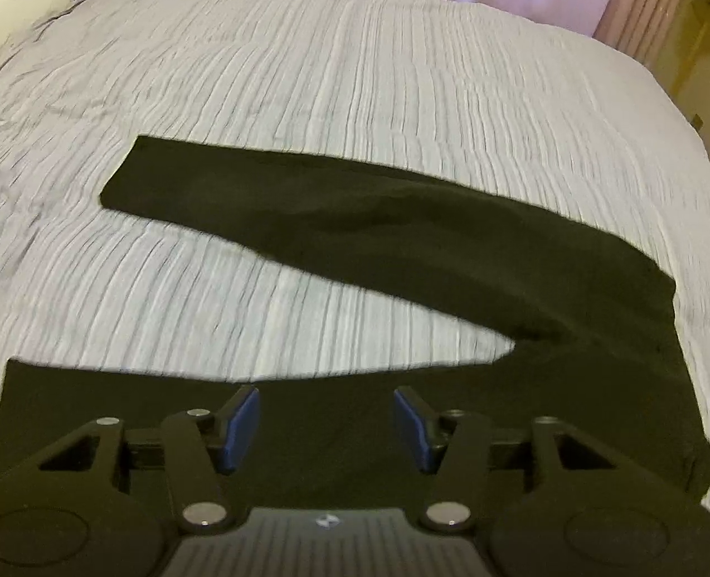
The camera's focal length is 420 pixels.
[request] Quick one: depth of the point at (528, 149), in m?
[reply] 0.646
[request] Which is farther from the spot the photo was taken from, the point at (326, 411) or the point at (311, 329)?
[reply] point at (311, 329)
[request] distance from camera to the point at (121, 394), in m?
[reply] 0.345
[request] How far would I have to move to get from the point at (311, 329) to the point at (390, 184) in a straight line, in m?
[reply] 0.224
[request] What's the as-the-crow-flies distance from the point at (394, 35) to the point at (121, 394), in m?
[reply] 0.862
[request] What's the front-to-back distance from the point at (181, 361) to the point at (394, 35), relative to the camera, in m?
[reply] 0.424
[request] Estimate depth: the point at (390, 184). Answer in m.
[reply] 0.534
